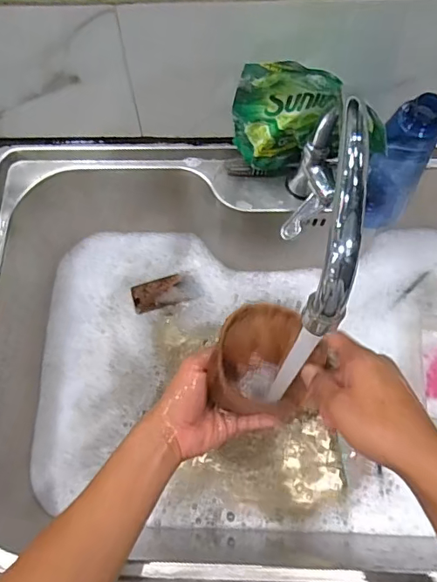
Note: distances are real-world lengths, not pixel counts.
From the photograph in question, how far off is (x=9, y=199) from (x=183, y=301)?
0.287m

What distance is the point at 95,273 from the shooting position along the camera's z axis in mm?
748

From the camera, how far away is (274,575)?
481 mm

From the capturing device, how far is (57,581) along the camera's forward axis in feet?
1.267

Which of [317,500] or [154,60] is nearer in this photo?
[154,60]

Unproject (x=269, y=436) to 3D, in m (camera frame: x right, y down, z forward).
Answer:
(0.067, 0.196, 0.697)

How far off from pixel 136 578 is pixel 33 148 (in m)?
0.499

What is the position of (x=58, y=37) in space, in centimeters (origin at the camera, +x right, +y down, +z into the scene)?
(-16.2, -25.6, 47.0)

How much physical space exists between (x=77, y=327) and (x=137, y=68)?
380mm

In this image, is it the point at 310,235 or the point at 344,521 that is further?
the point at 310,235

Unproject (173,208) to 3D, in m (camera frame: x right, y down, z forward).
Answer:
(-0.066, -0.119, 0.698)

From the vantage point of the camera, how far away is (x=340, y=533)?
0.644 meters

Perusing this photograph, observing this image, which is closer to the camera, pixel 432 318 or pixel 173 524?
pixel 173 524

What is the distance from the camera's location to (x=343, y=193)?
0.969ft

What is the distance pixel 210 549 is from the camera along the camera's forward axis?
25.35 inches

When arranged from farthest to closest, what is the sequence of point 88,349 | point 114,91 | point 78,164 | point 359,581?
point 88,349 → point 78,164 → point 114,91 → point 359,581

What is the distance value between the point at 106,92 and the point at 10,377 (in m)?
0.351

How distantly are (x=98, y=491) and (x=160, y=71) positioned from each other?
0.420 m

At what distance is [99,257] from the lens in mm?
758

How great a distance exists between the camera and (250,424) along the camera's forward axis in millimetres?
517

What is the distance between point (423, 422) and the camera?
387 mm

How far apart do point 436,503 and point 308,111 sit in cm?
35.6

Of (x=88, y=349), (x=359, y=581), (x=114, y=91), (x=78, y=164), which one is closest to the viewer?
(x=359, y=581)
